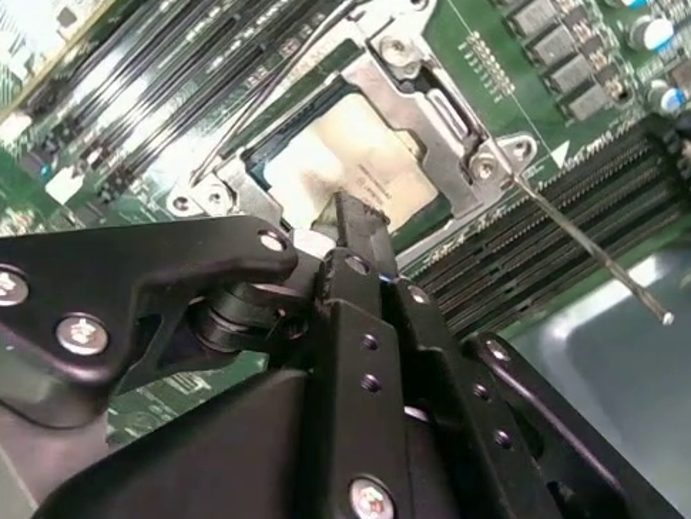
1. Tell me which of pixel [63, 382] and pixel [392, 298] is more distant from the lens.
pixel [392, 298]
2. What's the camera's distance to pixel [2, 131] in inches? Leave out the unit.
5.8
3. Please tell me the depth of pixel [56, 365] as seen from the camera. Measure in inches. Leave out the unit.
2.5
4. For this image, determine the depth of pixel [371, 230]. Measure in inches. Leave out the unit.
6.0
5. Is pixel [609, 77] nearer than 5 inches to the camera or not? Return a boolean.
false
6. How distant is pixel [56, 365] from pixel [371, 230] in inches? Leave out the unit.
3.9
7. Depth of pixel [164, 56] from the viewer in inches? Leave out the unit.
6.2
8. how far is it pixel [392, 298] to pixel [609, 77]
Measure in inches. Leave out the unit.
4.1
